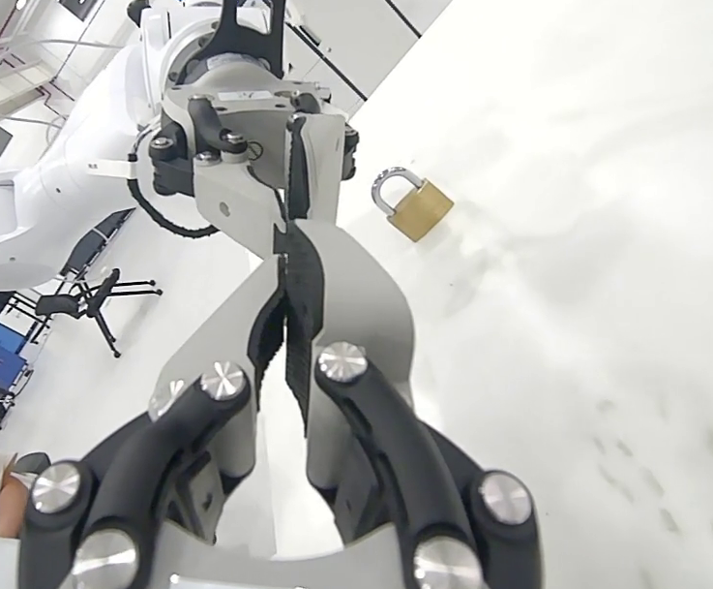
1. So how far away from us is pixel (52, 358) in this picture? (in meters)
4.473
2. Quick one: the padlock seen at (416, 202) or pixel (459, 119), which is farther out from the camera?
pixel (459, 119)
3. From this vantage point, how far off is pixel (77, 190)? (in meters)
0.320
